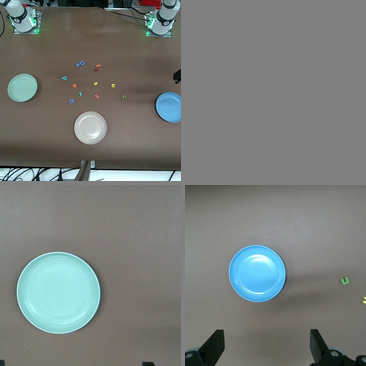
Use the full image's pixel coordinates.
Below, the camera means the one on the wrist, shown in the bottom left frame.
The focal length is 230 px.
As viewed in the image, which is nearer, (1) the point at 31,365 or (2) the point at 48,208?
(2) the point at 48,208

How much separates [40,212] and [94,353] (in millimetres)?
376

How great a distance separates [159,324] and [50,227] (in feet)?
1.185

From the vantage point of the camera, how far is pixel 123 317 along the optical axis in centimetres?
57.9

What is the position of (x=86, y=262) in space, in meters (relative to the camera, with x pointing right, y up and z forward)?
(-0.011, 0.032, 0.565)

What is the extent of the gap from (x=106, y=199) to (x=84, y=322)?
0.297 meters

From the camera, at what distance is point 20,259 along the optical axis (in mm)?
569

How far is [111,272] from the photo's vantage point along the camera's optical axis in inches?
22.34

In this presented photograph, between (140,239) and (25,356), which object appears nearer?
(140,239)

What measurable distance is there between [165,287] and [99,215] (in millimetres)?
238

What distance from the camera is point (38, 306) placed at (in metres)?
0.573

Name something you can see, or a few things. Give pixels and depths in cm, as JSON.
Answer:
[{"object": "green plate", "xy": [58, 292], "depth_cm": 57.1}]

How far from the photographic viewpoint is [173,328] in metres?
0.579

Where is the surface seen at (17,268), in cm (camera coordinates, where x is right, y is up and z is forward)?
(-17.9, 1.8, 57.1)

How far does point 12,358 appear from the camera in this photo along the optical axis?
0.599 metres

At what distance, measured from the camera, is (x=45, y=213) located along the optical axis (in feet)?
1.815

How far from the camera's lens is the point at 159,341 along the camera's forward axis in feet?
1.916
